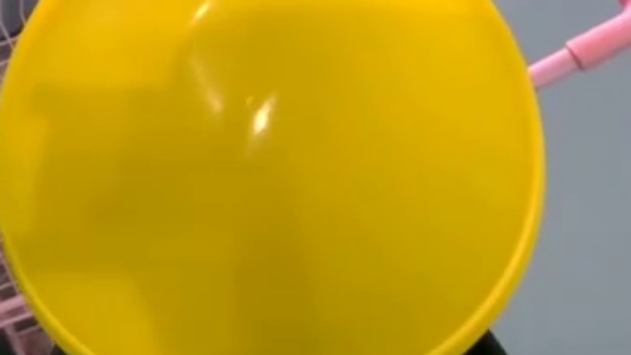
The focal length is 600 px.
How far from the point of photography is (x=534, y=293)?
4.206 feet

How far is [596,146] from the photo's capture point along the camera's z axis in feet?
4.457

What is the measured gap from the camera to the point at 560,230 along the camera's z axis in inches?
51.84

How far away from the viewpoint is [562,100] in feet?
4.523

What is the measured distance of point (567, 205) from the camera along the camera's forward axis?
1328 mm

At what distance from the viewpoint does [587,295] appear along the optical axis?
1298mm

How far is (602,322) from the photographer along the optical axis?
4.126ft
